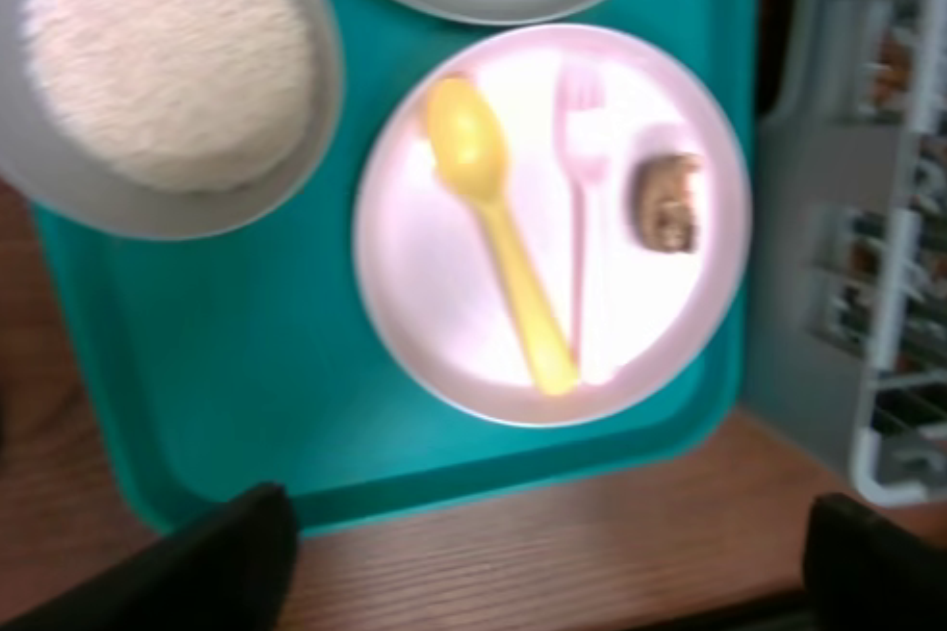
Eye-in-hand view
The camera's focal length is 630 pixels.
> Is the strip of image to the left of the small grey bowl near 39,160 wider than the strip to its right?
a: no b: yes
a: no
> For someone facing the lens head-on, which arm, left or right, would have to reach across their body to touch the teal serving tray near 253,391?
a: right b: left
b: left
